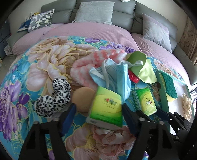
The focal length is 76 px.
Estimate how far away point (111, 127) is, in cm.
8.7
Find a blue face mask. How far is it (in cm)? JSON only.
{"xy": [118, 76], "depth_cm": 12.4}
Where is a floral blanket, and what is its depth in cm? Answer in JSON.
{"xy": [36, 68], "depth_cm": 17.3}
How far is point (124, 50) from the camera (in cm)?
27.9
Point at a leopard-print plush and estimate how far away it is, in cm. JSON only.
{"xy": [55, 98], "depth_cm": 10.9}
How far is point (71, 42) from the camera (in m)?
0.270
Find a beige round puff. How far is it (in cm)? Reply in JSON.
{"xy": [82, 99], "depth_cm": 13.4}
